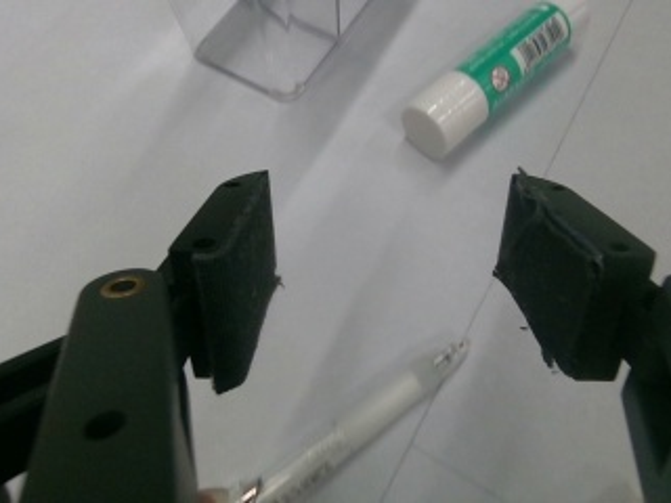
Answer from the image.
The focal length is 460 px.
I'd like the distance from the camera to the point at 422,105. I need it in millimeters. 175
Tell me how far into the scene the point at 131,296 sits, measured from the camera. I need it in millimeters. 76
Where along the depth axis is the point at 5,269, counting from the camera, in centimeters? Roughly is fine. 19
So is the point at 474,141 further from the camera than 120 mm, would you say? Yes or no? Yes.
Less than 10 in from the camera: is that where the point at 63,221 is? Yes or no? Yes.
